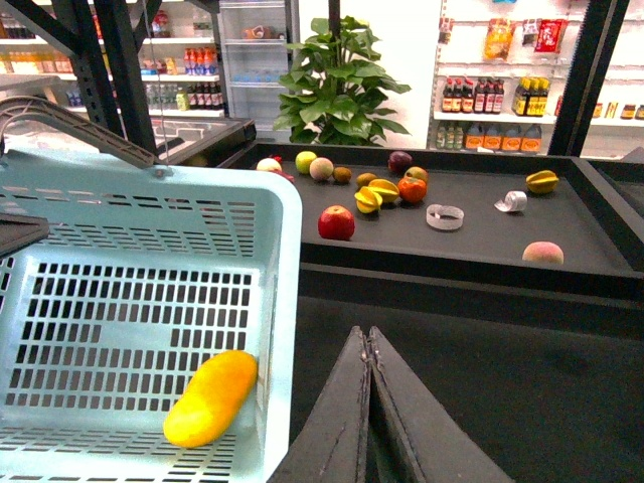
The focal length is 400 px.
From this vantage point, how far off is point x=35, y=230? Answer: About 27 centimetres.
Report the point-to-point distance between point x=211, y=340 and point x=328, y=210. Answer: About 57 centimetres.
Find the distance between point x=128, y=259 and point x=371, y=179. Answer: About 90 centimetres.
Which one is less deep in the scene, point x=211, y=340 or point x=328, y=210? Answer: Point x=211, y=340.
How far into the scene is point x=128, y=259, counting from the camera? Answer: About 52 centimetres.
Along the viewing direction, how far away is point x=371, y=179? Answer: About 128 centimetres.
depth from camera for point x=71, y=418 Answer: About 47 centimetres.
